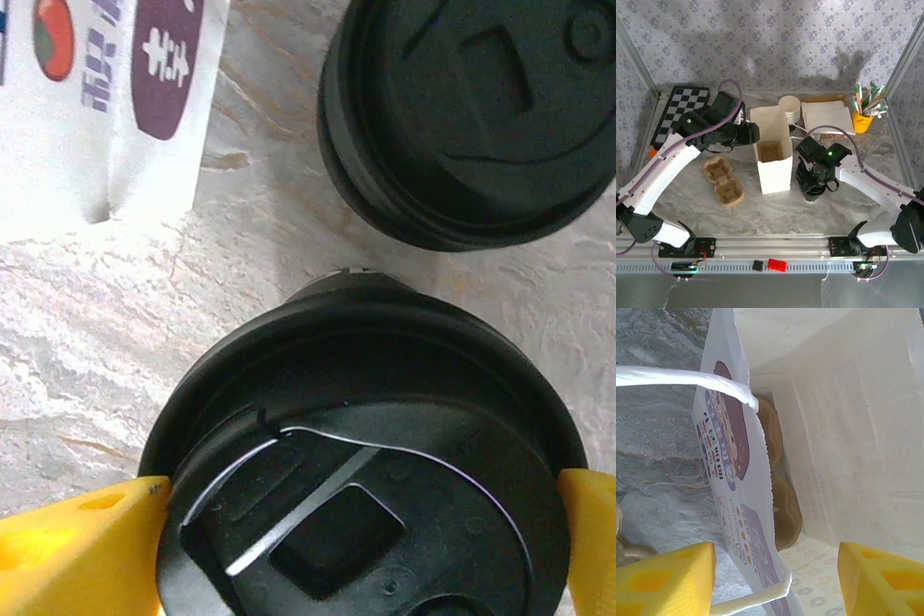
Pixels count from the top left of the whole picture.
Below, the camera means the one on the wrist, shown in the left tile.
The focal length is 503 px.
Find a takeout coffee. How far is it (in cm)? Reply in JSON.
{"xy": [365, 514], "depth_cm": 8.6}
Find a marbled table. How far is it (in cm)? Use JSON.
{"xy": [64, 372], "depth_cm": 20.4}
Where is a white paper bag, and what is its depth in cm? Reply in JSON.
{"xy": [64, 104], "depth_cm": 10.0}
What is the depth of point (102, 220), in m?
0.13
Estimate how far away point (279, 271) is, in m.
0.20
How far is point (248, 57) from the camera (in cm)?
17.6
